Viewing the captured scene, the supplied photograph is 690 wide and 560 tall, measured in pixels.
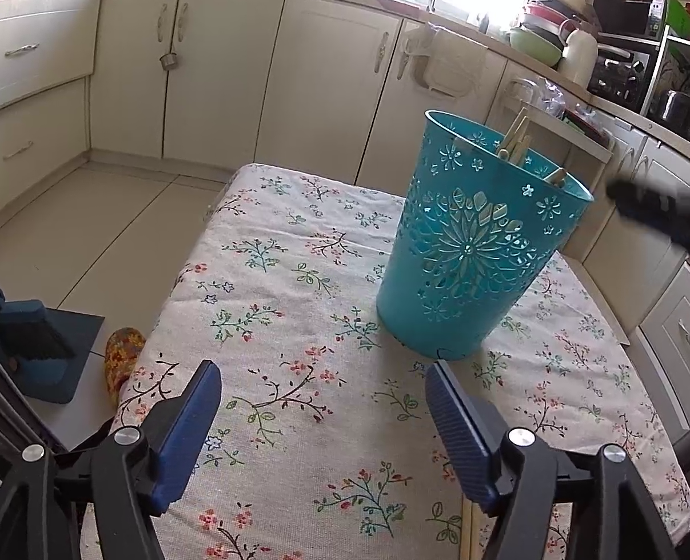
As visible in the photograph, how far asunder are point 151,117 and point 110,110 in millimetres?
193

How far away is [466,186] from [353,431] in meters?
0.155

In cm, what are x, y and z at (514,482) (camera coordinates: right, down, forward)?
(4.0, 4.6, 6.4)

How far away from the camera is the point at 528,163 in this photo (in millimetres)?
256

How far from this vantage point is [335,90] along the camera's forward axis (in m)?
1.009

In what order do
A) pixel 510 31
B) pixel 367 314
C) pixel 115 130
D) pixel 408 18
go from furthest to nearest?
pixel 115 130 → pixel 510 31 → pixel 408 18 → pixel 367 314

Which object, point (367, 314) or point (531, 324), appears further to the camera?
point (531, 324)

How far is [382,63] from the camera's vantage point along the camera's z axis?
94.7 centimetres

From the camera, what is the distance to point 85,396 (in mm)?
512

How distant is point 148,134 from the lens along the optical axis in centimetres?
109.0

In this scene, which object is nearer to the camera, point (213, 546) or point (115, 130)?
point (213, 546)

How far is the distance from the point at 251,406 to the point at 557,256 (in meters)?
0.496

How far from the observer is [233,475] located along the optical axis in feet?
0.503

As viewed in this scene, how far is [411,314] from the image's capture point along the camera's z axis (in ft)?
0.822

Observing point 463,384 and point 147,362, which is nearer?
point 147,362

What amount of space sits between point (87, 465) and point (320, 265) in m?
0.259

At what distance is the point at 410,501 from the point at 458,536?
0.037 metres

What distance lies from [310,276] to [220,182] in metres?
1.104

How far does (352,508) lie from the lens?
156 millimetres

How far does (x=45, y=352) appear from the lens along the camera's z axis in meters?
0.410

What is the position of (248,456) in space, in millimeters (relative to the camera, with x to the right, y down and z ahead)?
(-49, 94, 164)

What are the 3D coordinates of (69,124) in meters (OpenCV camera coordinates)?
(-1.016, -0.583, 0.913)

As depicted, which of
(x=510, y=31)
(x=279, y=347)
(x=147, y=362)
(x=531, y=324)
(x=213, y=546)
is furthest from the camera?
(x=510, y=31)
